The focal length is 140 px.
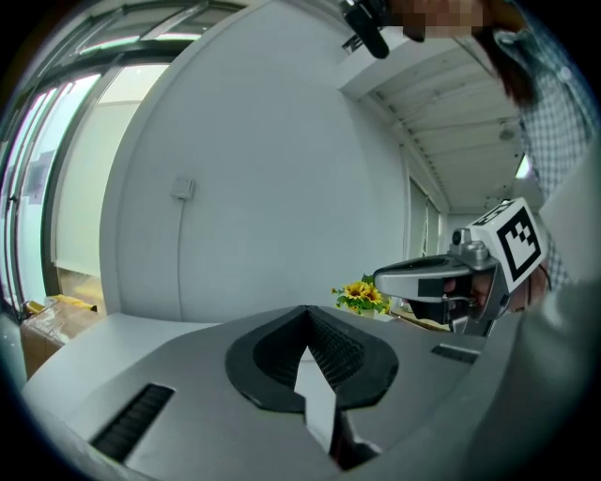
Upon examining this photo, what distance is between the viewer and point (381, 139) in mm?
1123

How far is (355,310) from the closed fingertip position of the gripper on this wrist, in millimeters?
452

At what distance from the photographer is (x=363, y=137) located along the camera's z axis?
96.5 cm

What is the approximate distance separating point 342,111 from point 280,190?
0.865 m

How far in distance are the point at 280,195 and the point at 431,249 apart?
3.816m

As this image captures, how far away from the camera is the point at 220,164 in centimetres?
50.2

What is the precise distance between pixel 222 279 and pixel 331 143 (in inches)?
37.96

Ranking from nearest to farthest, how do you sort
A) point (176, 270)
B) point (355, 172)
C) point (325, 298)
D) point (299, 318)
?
point (299, 318) → point (176, 270) → point (325, 298) → point (355, 172)

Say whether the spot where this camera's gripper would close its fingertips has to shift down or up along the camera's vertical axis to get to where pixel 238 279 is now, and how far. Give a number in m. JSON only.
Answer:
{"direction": "down", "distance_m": 0.119}

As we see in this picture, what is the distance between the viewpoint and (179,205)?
1.437 feet

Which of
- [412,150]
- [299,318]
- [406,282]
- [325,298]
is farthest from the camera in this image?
[412,150]

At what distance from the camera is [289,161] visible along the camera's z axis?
65.7cm

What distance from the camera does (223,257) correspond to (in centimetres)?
53.1

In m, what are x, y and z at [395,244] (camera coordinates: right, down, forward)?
(0.942, 0.056, 1.283)

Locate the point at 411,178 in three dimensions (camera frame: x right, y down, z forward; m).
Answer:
(1.849, -1.039, 1.943)

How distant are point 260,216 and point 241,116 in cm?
50.6

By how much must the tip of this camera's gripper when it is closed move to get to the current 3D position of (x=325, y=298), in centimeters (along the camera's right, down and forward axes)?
(12.8, 30.1, 69.5)

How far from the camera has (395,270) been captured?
14.5 cm

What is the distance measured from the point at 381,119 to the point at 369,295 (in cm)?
167.2

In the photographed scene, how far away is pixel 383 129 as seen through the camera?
1159 mm

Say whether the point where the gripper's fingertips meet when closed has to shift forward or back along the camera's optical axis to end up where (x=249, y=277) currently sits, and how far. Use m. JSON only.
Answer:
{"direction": "forward", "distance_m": 0.475}

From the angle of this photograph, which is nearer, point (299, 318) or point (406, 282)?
point (299, 318)

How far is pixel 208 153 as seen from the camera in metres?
0.471

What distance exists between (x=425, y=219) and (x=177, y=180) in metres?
3.677

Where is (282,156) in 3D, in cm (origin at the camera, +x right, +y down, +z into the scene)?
(-10.0, -40.8, 63.5)

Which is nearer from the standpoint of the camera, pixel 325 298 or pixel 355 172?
pixel 325 298
